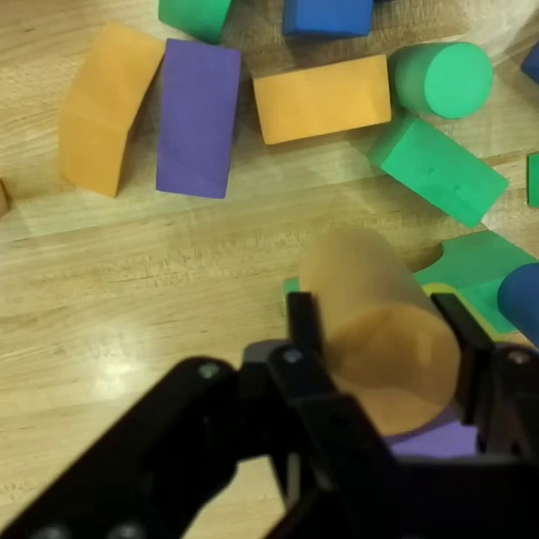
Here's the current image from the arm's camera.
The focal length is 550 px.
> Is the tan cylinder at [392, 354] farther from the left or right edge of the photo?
Left
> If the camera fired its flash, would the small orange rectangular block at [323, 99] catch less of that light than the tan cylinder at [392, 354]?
Yes
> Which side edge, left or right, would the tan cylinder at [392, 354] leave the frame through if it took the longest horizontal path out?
Left
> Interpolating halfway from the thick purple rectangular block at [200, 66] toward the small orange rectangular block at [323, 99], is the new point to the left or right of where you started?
Right
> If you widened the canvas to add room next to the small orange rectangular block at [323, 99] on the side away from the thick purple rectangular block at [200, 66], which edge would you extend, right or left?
Right
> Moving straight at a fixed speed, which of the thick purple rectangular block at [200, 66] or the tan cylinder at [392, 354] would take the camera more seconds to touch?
The thick purple rectangular block
